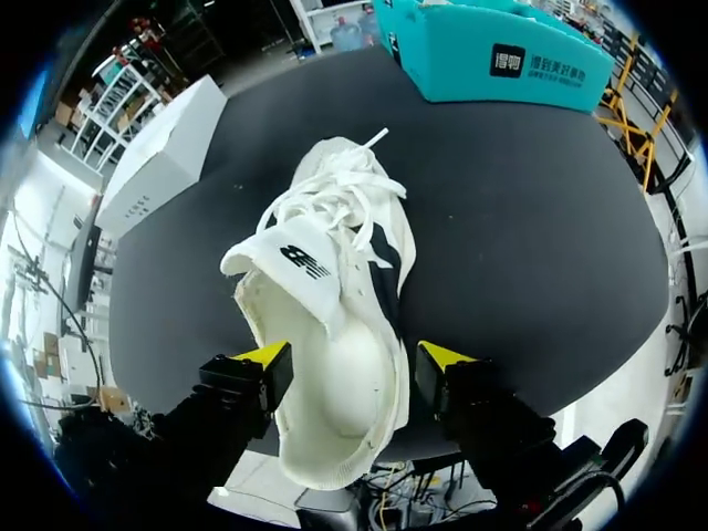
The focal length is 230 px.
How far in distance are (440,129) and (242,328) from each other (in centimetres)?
34.0

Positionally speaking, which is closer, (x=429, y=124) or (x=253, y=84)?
(x=429, y=124)

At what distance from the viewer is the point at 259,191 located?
285 mm

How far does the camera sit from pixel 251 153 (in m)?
0.32

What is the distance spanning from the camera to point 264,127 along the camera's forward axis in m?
0.33

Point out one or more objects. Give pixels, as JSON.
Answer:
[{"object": "shoe", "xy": [344, 288]}]

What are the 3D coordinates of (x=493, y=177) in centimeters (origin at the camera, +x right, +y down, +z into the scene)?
(15.6, -9.5, 22.0)

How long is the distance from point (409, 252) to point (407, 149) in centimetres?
13.7

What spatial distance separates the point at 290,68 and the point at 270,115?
216 mm

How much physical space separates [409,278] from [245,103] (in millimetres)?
506

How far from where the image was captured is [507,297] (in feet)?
0.61

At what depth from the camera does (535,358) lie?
0.16 meters

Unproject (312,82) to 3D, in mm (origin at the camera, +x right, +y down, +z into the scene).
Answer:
(-85, -348, 354)

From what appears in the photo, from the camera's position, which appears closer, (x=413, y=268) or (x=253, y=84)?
(x=413, y=268)

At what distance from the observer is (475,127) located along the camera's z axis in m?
0.24

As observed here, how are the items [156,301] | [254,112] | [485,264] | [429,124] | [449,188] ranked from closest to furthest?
[485,264], [449,188], [429,124], [156,301], [254,112]

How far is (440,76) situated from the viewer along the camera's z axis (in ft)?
0.73

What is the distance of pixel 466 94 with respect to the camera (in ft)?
0.81
